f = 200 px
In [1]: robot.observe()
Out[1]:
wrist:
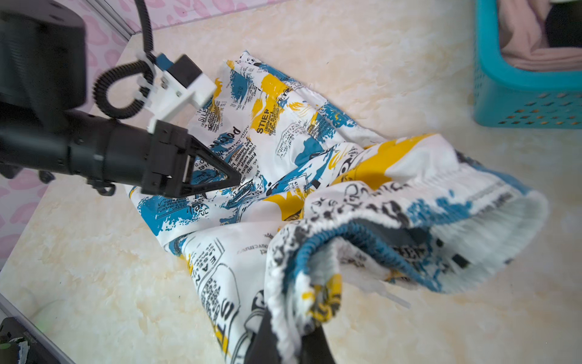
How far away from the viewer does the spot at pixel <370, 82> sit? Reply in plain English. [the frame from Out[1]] 30.3 centimetres from the camera.
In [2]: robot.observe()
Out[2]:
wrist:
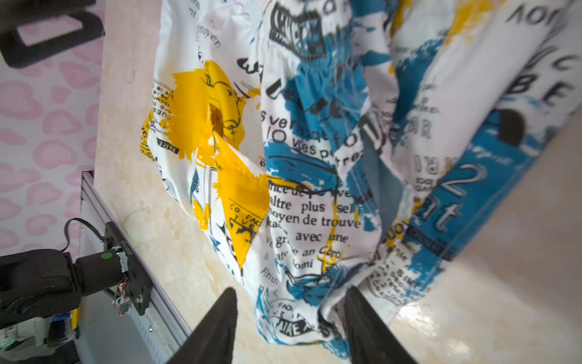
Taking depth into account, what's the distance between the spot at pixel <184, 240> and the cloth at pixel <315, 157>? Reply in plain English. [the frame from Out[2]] The distance is about 25.0 centimetres.
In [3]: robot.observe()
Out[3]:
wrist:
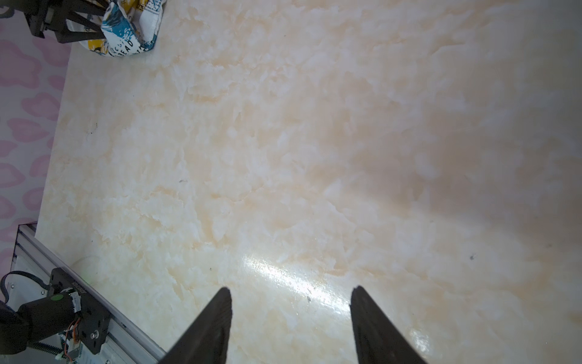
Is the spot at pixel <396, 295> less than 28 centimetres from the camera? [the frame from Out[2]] yes
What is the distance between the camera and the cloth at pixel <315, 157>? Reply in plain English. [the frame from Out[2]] Approximately 11.4 centimetres.
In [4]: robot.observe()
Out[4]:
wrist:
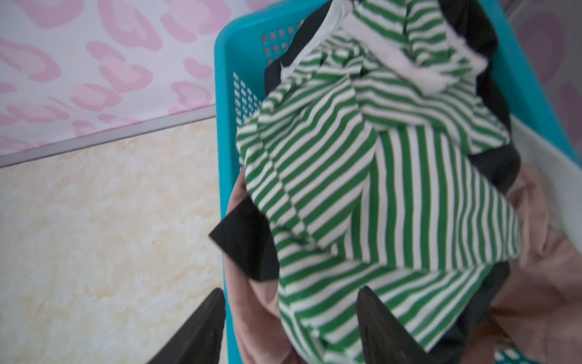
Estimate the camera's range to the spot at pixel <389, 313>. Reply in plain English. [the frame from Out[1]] About 20.9 centimetres.
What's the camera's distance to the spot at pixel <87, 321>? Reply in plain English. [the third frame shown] 36.0 centimetres from the camera.
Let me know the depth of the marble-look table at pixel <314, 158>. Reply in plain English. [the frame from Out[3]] Estimated at 22.9 centimetres.
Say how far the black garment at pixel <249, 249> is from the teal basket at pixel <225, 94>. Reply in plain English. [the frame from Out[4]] It's about 14.2 centimetres.
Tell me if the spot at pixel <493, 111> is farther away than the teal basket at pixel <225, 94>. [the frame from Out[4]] no
